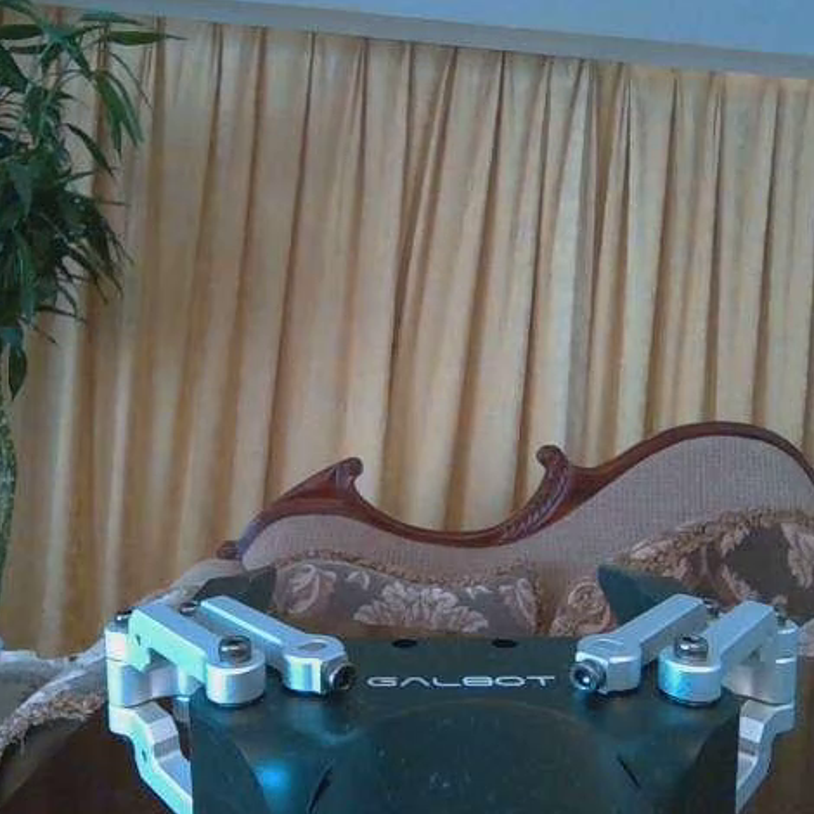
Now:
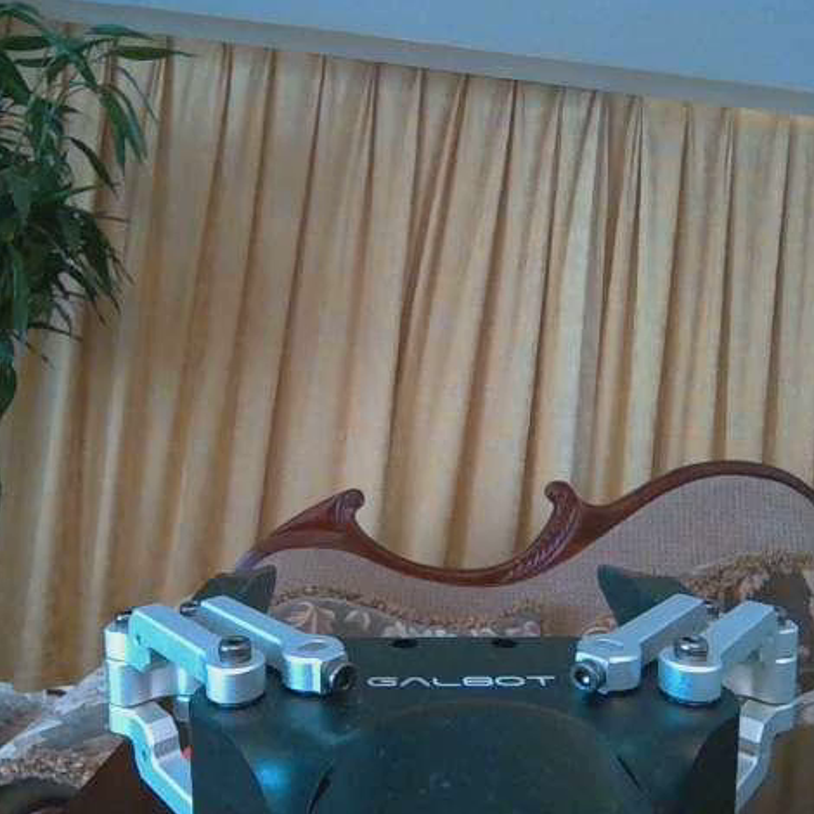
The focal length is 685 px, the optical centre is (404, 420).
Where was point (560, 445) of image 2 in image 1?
[553, 411]
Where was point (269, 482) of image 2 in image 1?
[273, 454]
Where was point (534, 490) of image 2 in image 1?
[528, 454]
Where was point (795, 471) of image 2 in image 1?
[782, 431]
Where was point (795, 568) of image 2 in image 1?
[775, 522]
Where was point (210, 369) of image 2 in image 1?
[212, 346]
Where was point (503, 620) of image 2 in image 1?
[496, 578]
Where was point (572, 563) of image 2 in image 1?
[563, 523]
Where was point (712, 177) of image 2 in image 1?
[700, 142]
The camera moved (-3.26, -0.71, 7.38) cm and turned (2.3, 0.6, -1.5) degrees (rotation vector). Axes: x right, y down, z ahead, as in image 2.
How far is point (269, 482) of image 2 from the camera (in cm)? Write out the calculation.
In image 1: (273, 454)
Lens distortion: small
Corrected for the turn = (273, 454) rotated by (-2.3, -0.6, 1.5) degrees = (264, 478)
Disparity in x = 264 - 269 = -5 px, too small to triangulate
Depth by eye ~ 235.4 cm
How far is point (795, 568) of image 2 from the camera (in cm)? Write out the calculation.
In image 1: (775, 522)
Lens distortion: small
Corrected for the turn = (775, 522) rotated by (-2.3, -0.6, 1.5) degrees = (765, 559)
Disparity in x = 765 - 795 = -30 px
Pixels from centre = 765 - 404 = 361 px
Depth = (focal length * move right - pixels from centre * move ahead) / disparity = (685 * (-3.26) - 361 * 7.38) / (-30) = (-2233.1 - 2664.18) / (-30) = -4897.28 / (-30) = 163.2 cm
